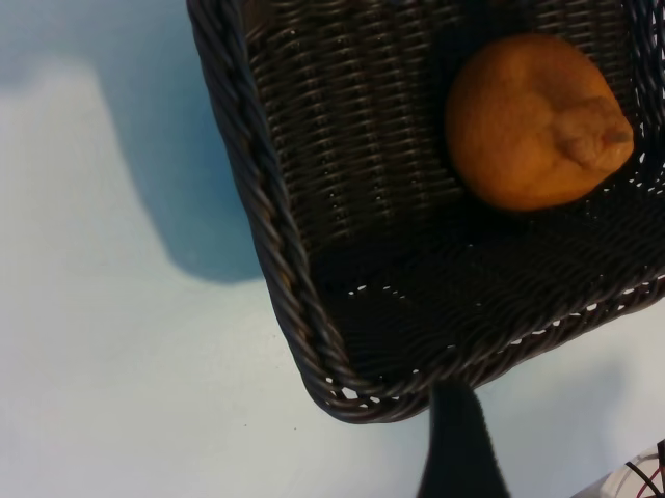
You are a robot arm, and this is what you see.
Seen from the camera, the spot at pixel <11, 171> lies at a depth of 170 millimeters.
In this image, the depth of the spot at pixel <374, 186> is roughly 212 millimeters.
Of the spot at pixel <459, 333> and the spot at pixel <250, 112>, the lower depth value goes to the spot at pixel <250, 112>.
Of the spot at pixel <307, 356> and the spot at pixel <176, 297>, the one in front from the camera's view is the spot at pixel <307, 356>.
